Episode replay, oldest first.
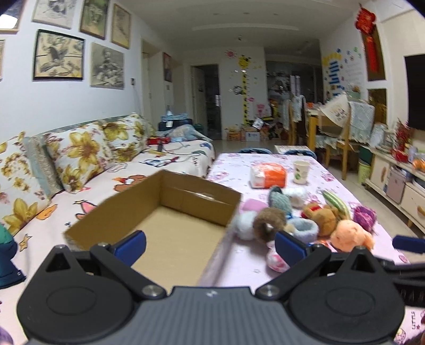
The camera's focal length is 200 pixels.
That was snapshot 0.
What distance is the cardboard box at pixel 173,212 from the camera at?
44.4 cm.
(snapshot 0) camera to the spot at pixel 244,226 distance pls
37.0 cm.
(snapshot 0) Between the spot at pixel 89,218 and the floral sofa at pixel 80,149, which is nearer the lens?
The spot at pixel 89,218.
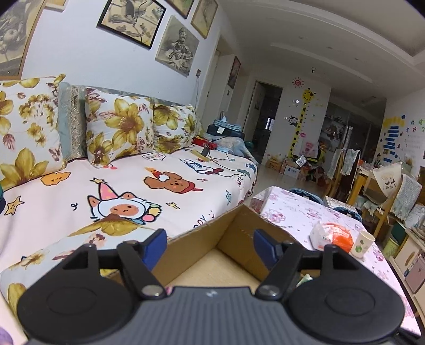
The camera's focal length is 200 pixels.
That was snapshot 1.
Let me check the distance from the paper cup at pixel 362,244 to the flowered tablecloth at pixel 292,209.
30.3 cm.
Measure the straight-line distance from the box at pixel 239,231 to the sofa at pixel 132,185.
50.5 cm.
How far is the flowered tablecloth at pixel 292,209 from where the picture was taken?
69.2 cm.
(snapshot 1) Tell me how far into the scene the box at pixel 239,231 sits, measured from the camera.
28.8 cm.
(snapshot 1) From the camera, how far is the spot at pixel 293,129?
340.1 cm.
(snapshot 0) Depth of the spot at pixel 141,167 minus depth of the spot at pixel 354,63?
-37.2 cm.
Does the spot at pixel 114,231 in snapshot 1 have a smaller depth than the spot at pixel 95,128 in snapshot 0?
Yep.
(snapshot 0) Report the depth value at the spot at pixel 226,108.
371.3 cm.
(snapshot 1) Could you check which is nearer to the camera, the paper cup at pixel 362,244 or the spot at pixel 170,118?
The paper cup at pixel 362,244.
